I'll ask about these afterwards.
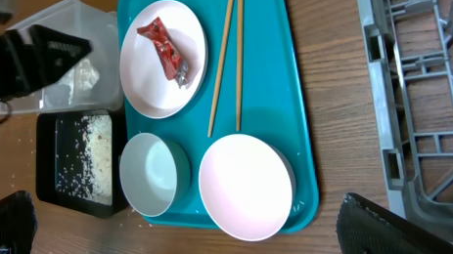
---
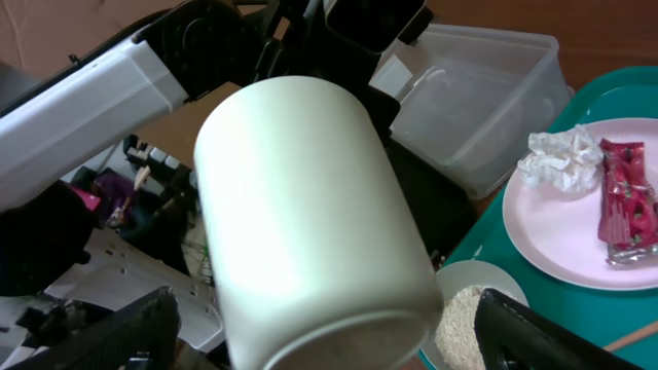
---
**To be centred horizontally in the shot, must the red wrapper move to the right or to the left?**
left

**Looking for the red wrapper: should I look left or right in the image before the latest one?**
left

